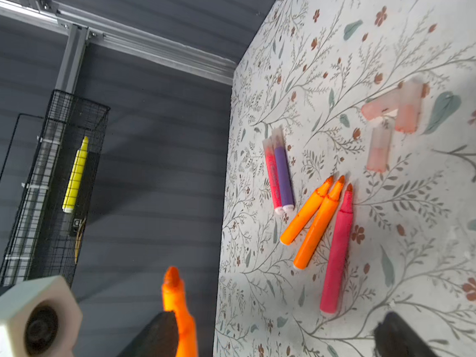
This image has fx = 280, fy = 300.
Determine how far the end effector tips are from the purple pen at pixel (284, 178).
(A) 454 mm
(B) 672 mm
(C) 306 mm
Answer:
(C) 306 mm
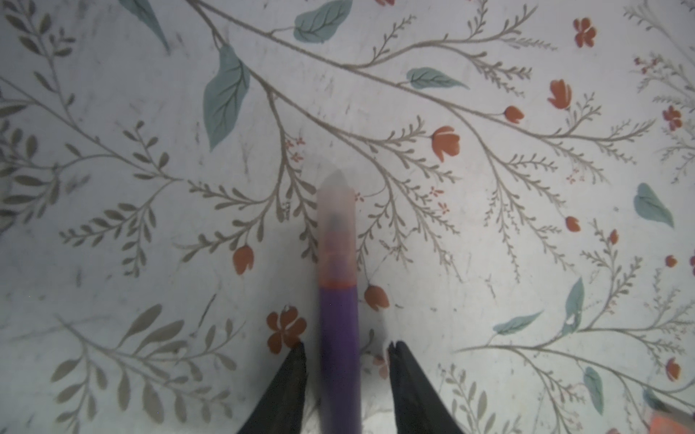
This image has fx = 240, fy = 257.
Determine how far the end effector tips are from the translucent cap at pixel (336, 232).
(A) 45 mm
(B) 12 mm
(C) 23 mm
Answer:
(A) 45 mm
